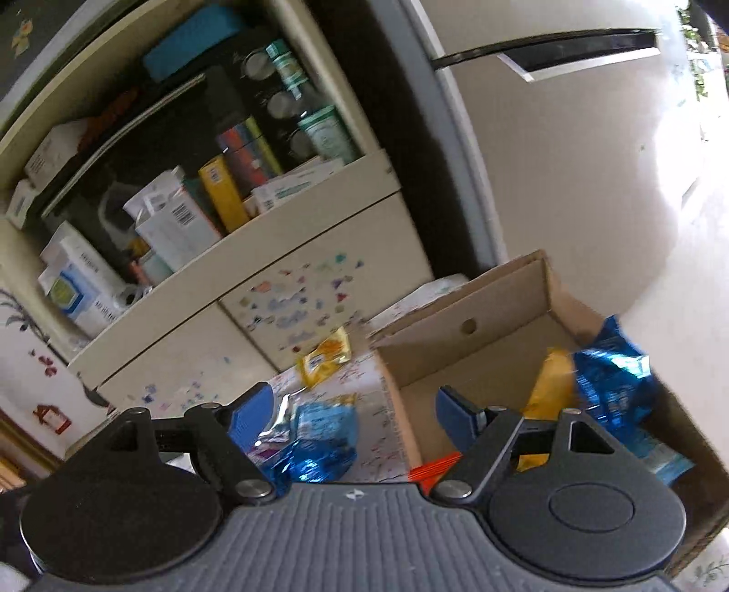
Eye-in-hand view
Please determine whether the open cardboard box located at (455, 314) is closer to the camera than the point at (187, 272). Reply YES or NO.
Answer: YES
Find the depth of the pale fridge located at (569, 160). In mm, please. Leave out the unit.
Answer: 326
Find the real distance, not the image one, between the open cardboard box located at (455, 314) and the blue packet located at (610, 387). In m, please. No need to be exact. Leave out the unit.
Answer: 0.16
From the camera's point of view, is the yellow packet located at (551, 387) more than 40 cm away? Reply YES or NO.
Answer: NO
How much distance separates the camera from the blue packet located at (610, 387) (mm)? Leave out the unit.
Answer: 162
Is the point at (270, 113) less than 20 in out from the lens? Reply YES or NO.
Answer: YES
